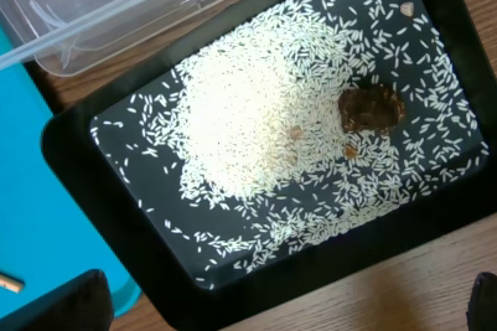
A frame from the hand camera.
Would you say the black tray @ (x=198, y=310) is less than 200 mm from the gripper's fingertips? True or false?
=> false
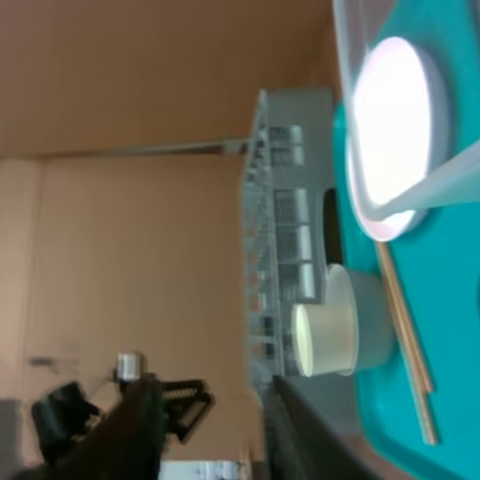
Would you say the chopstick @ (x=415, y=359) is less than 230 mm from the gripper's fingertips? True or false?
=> false
